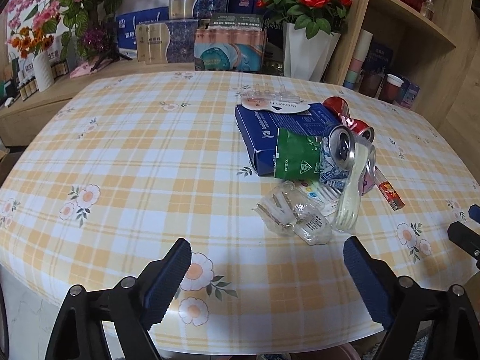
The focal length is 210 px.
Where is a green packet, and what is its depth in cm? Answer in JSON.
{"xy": [296, 153], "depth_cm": 22.6}
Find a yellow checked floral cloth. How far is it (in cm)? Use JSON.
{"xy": [143, 162], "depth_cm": 24.8}
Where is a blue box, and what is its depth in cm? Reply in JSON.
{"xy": [127, 42], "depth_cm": 59.7}
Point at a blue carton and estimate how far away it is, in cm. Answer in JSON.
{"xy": [258, 127], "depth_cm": 26.4}
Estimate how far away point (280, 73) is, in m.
0.629
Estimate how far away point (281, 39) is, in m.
0.658
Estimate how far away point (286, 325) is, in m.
0.152
